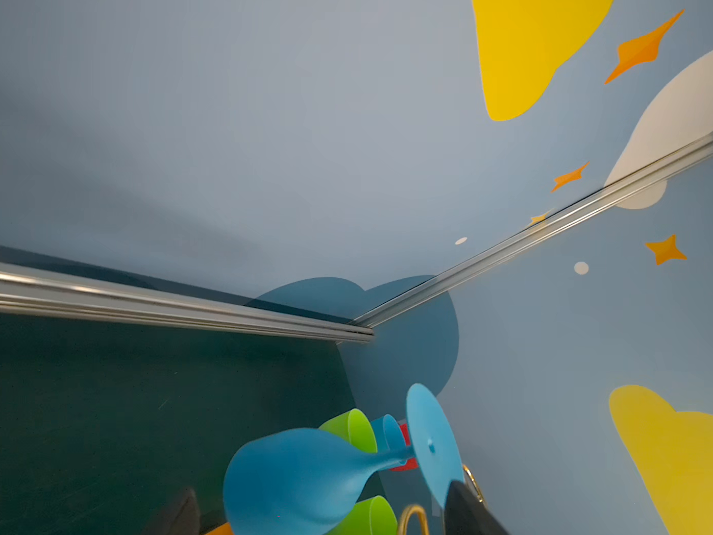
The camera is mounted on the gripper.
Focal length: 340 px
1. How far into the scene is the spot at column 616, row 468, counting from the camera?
Around 0.691 m.
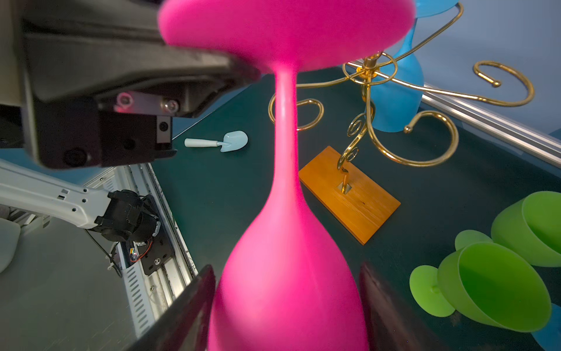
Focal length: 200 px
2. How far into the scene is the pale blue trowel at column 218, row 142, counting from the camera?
Around 0.624 m.
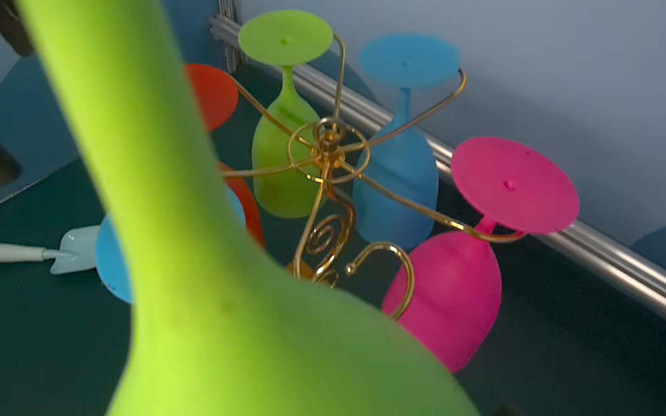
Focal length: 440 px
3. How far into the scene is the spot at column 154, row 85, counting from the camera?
Around 0.052 m.
